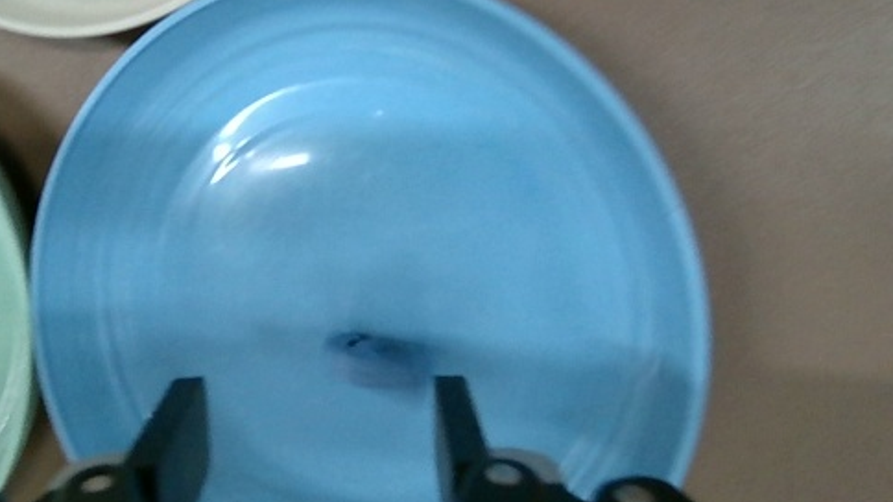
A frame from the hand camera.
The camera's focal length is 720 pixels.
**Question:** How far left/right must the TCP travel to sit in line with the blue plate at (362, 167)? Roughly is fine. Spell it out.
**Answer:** ten millimetres right

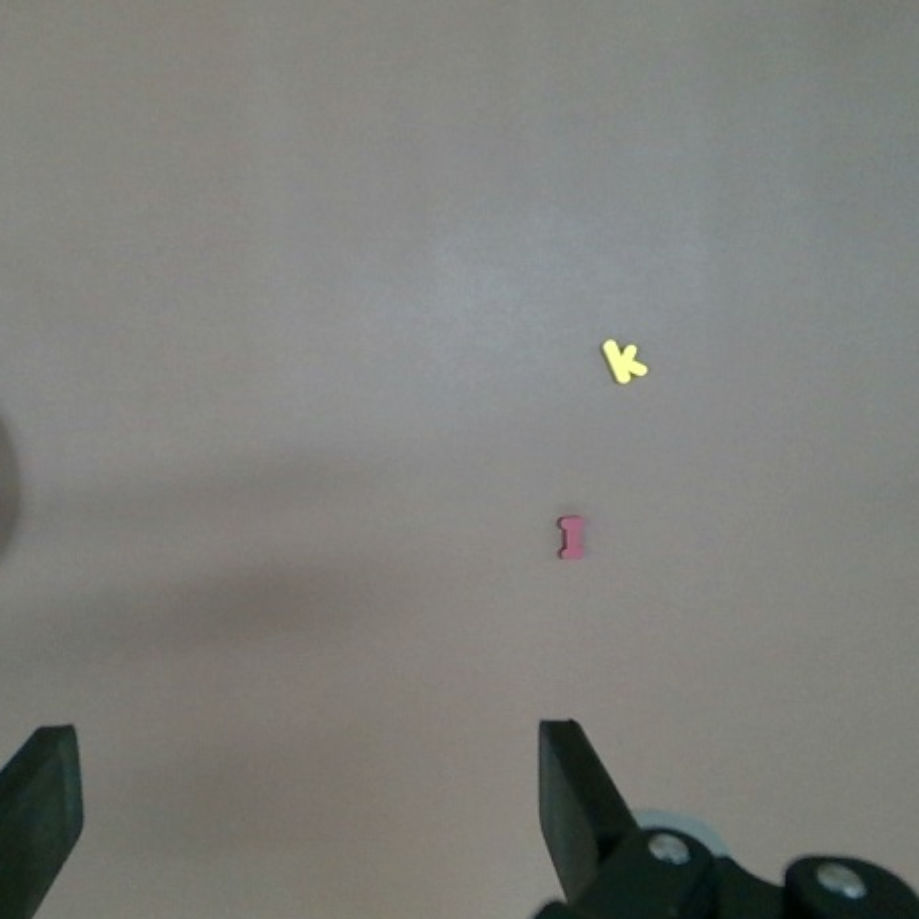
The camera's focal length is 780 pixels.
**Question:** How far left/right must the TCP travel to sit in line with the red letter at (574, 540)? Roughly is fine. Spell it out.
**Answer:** one hundred seventy-three millimetres right

